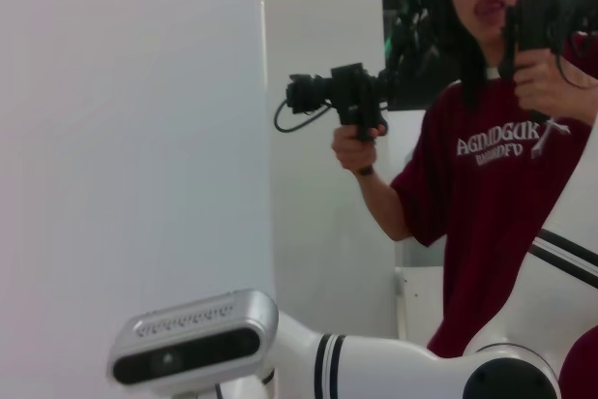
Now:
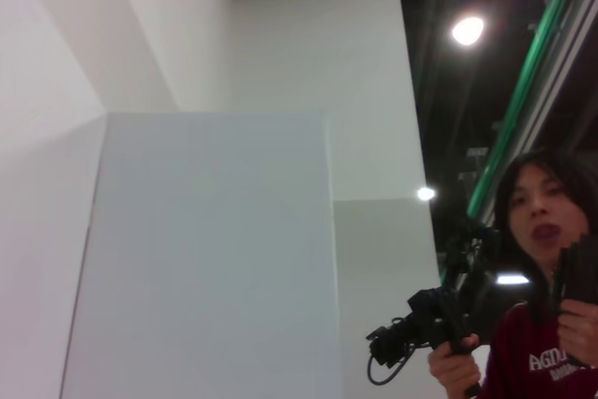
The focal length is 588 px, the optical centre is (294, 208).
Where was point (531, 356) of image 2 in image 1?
[459, 141]
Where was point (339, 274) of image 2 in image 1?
[278, 43]
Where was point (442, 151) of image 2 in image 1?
out of view
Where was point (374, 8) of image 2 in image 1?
out of view
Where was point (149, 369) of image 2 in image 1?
[59, 167]
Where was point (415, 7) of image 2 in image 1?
out of view
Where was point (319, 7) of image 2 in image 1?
out of view
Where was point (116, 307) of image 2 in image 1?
[13, 98]
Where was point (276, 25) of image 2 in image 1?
out of view
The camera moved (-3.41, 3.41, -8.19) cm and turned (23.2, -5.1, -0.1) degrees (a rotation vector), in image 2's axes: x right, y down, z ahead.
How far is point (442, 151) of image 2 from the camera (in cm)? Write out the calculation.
In image 1: out of view, so can't triangulate
Depth ≈ 568.2 cm
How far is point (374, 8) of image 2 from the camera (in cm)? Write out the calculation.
In image 1: out of view, so can't triangulate
Depth ≈ 280.2 cm
